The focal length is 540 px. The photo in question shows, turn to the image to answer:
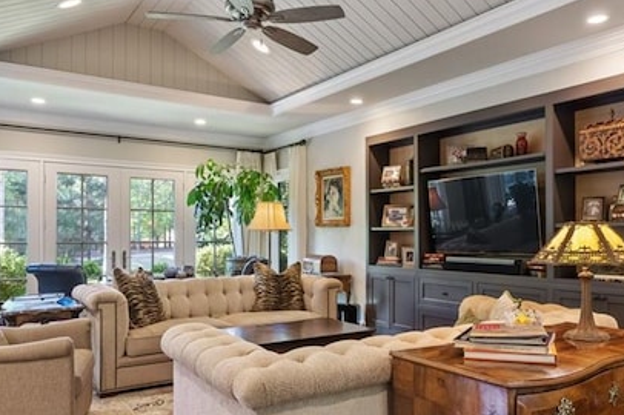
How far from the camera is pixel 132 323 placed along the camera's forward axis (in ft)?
14.5

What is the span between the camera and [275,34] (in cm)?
382

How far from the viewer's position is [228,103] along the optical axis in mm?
6802

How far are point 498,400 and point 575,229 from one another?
92cm

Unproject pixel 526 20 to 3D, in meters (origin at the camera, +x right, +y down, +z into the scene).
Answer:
(1.55, -1.34, 3.93)

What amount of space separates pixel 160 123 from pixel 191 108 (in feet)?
3.46

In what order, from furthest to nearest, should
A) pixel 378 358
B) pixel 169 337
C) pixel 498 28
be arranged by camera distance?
pixel 498 28 > pixel 169 337 > pixel 378 358

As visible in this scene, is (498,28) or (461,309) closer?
(461,309)

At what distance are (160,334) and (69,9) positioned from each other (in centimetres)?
323

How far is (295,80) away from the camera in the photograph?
6.35 metres

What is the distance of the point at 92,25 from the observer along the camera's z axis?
6.03 m

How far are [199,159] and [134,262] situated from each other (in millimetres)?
1745

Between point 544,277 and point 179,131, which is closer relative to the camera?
point 544,277

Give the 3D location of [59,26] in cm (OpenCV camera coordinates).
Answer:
(-250, -177, 565)

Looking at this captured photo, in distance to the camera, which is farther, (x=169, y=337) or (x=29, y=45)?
(x=29, y=45)

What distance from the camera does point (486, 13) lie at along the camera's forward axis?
4.17m

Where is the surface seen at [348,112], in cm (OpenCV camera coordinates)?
(46, -117, 684)

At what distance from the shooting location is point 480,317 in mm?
3052

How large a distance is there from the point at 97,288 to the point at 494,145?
388 centimetres

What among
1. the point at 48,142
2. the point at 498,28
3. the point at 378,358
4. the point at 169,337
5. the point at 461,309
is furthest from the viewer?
the point at 48,142

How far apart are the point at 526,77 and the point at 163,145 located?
16.4ft

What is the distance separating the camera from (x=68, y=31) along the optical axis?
5.89 meters

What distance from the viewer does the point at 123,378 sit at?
13.6 feet
